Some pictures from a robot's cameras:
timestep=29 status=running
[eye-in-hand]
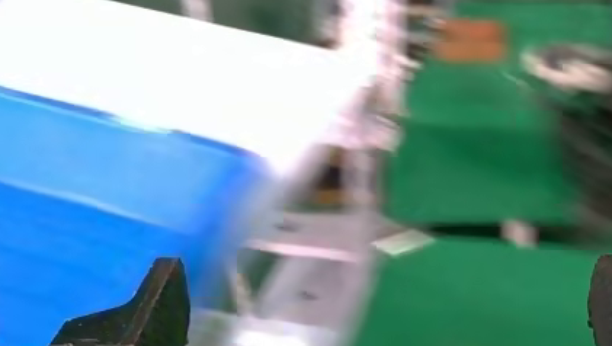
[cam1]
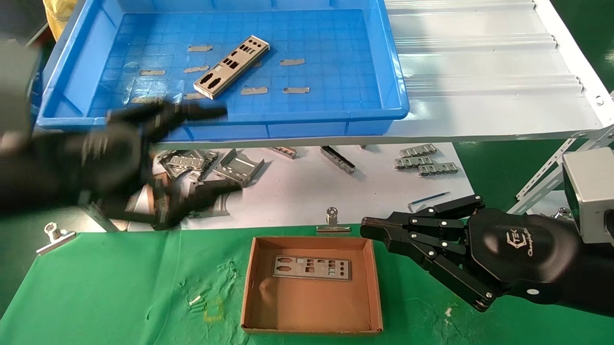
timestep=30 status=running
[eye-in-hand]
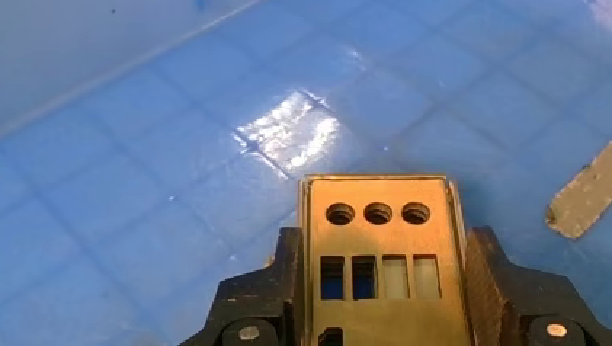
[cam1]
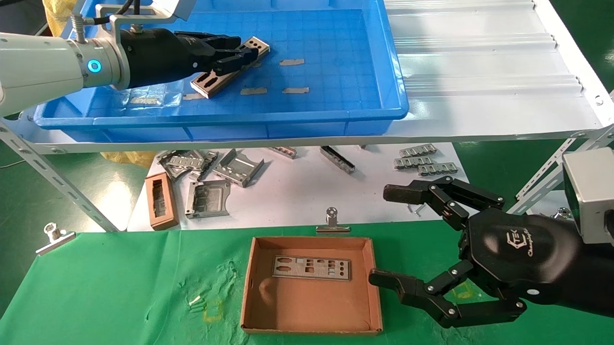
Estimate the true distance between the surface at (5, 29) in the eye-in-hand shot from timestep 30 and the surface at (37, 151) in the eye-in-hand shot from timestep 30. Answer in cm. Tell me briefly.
That's roughly 4.3 centimetres.
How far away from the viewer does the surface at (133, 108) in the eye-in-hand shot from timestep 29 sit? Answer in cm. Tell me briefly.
It's roughly 66.0 centimetres from the lens.
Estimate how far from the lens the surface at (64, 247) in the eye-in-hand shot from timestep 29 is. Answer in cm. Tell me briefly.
The surface at (64, 247) in the eye-in-hand shot from timestep 29 sits about 43.0 centimetres away.
